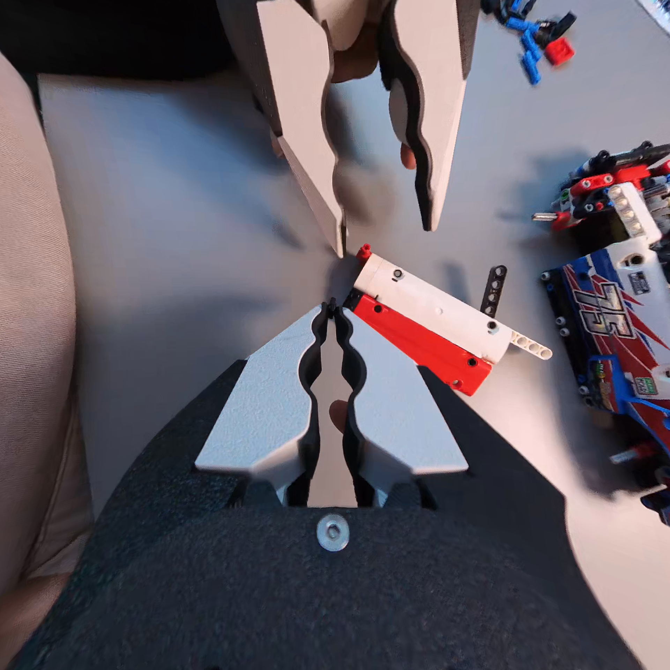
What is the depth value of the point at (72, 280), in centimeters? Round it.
16 cm
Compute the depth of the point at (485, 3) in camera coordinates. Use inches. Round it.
9 in
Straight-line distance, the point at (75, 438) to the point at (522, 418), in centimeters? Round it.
27 cm
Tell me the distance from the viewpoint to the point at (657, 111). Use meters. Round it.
0.22 m
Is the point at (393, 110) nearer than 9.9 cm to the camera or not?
no
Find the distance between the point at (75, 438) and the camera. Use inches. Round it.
6 in
